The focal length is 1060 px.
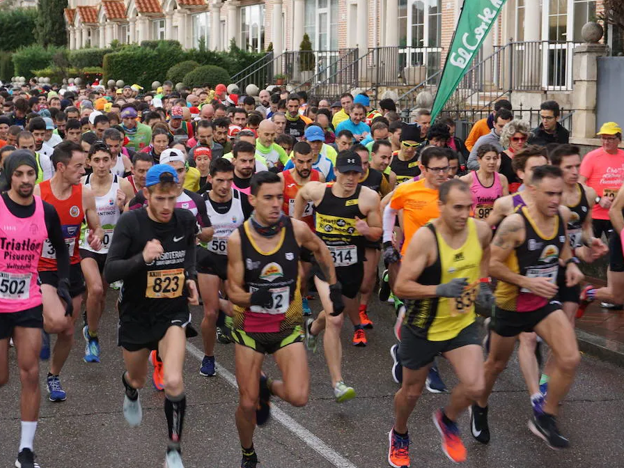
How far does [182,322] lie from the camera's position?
6.81 meters

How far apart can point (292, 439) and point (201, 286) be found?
1909 mm

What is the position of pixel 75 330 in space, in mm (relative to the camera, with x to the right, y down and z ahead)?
(-2368, 968, 10530)

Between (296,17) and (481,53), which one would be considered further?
(296,17)

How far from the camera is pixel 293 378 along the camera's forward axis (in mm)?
6348

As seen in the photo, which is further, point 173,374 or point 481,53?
point 481,53

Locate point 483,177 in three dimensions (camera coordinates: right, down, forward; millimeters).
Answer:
(1577, -517, 9884)

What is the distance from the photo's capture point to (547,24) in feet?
73.9

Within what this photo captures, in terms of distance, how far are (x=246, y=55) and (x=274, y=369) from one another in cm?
2880

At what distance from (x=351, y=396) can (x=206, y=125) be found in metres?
6.76

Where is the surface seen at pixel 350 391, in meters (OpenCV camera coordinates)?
(0.26, 1.07, 7.30)

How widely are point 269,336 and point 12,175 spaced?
6.30 feet

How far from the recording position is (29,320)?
6.65 meters

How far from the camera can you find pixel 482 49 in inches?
946

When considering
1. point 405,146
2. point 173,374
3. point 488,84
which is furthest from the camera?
point 488,84

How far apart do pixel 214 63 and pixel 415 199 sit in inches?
1142

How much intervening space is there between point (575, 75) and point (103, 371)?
28.8 ft

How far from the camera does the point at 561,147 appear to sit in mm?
8290

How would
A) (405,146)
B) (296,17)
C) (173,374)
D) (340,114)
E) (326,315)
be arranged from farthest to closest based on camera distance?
(296,17)
(340,114)
(405,146)
(326,315)
(173,374)

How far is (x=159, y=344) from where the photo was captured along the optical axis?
267 inches

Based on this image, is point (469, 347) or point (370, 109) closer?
point (469, 347)

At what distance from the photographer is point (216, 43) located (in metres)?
43.1

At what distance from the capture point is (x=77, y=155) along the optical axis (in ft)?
26.4
